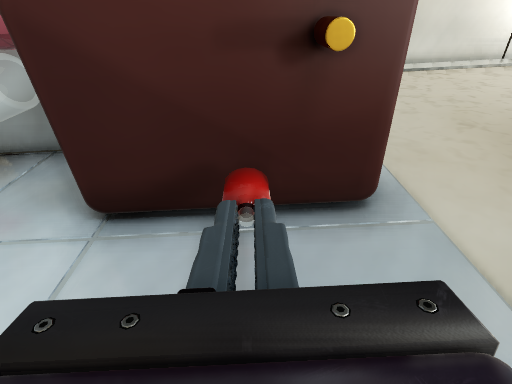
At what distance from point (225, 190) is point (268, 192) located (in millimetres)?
26

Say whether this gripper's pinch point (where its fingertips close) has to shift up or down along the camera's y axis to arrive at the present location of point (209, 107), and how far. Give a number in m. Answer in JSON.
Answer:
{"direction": "up", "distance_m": 0.077}

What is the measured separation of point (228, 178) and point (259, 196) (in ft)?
0.099

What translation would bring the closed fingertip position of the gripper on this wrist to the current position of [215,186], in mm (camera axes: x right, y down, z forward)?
(-30, -18, 86)

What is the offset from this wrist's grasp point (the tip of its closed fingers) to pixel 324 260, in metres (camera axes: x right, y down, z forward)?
(0.058, 0.039, 0.053)

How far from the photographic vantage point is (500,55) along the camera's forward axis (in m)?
0.895

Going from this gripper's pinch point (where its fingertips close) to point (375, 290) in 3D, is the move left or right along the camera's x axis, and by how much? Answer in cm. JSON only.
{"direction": "right", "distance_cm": 3.6}

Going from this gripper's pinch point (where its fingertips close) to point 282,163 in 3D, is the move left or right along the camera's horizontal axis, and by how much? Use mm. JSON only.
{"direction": "right", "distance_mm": 28}

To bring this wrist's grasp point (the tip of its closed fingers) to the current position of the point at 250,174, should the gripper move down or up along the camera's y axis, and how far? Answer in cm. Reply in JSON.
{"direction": "up", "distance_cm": 2.4}

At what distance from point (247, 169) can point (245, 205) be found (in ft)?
0.106

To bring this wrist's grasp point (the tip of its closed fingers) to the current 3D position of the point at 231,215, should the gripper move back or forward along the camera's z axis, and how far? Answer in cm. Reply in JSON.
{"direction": "back", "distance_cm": 2.1}

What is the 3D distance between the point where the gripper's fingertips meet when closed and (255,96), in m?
0.095

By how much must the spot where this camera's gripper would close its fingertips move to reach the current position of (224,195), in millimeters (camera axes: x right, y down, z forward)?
(-13, -11, 6)

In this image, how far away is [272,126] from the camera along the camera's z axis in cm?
22.1

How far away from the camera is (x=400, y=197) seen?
282 mm

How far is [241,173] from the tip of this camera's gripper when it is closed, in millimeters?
30

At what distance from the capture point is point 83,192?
0.249 metres

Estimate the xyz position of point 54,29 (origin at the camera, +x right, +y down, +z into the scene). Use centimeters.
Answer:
(-13.0, -10.5, 18.2)

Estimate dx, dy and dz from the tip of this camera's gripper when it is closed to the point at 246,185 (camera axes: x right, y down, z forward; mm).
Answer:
(0, -17, 3)

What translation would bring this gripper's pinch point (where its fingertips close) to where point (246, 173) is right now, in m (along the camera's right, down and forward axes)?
(-0.001, -0.025, 0.016)
